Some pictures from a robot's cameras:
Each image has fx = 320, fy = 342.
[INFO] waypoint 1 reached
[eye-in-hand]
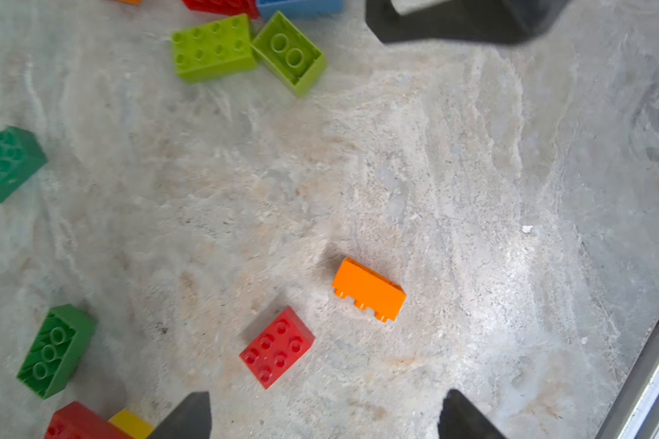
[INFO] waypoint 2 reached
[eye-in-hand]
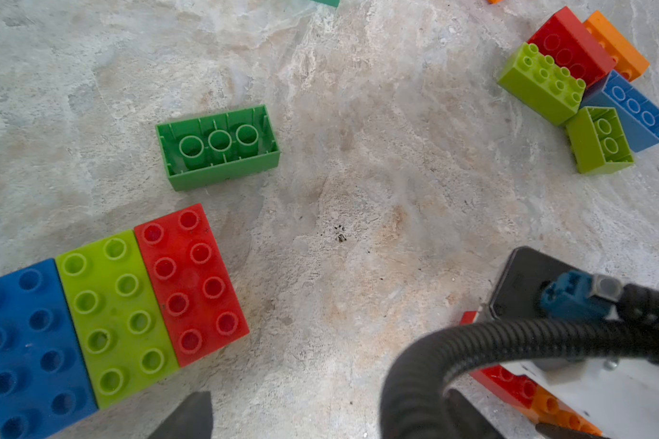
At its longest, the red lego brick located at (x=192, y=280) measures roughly 0.061 metres.
